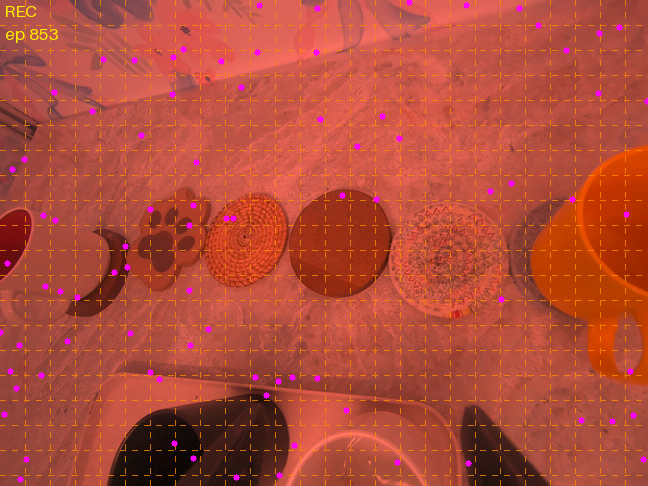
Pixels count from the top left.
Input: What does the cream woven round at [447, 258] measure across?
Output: approximately 10.1 centimetres
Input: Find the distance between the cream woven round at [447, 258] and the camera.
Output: approximately 26.6 centimetres
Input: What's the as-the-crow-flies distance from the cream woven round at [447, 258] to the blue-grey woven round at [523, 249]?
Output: approximately 6.5 centimetres
